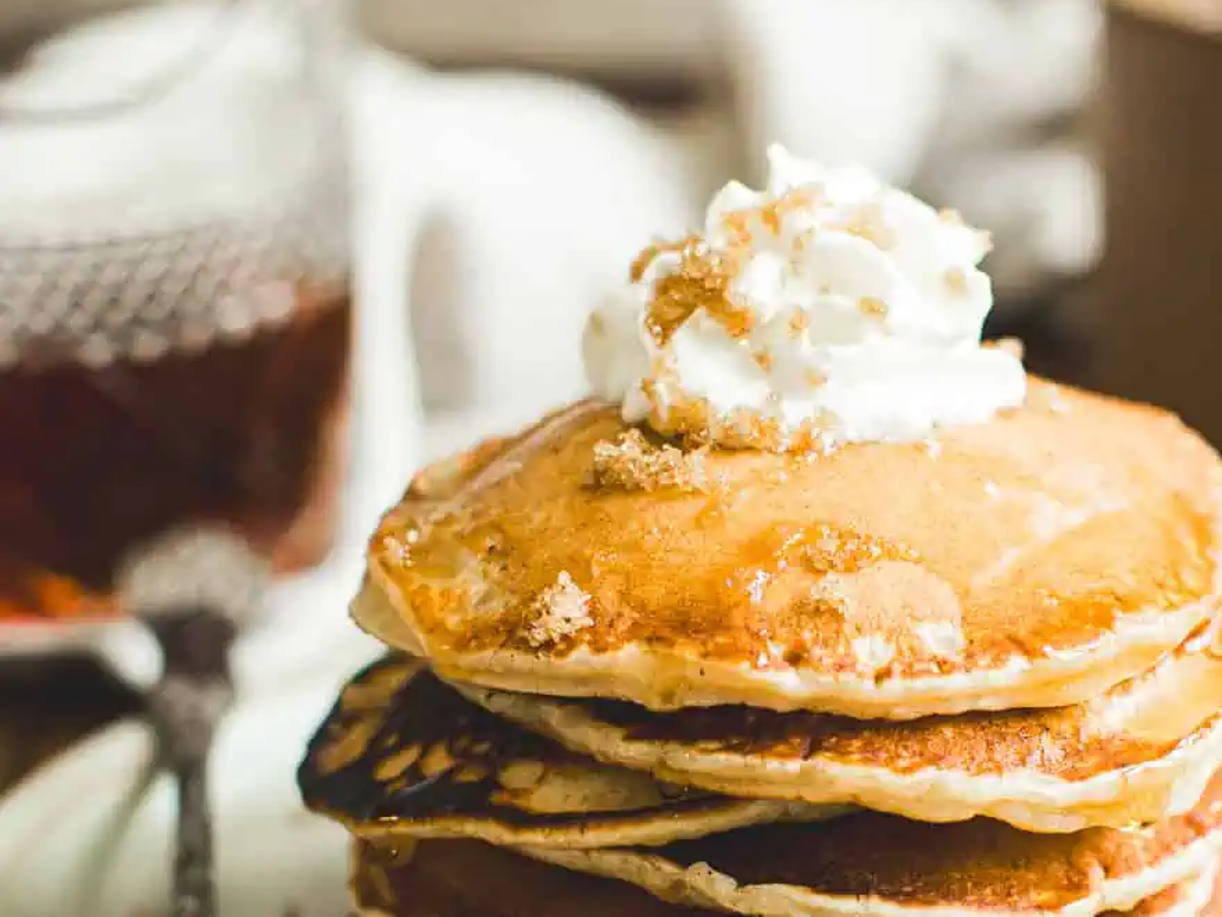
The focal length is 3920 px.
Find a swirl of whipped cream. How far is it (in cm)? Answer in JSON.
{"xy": [806, 318], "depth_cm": 46.0}
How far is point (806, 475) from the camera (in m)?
0.452
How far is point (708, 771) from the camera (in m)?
0.429
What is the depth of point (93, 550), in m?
0.617
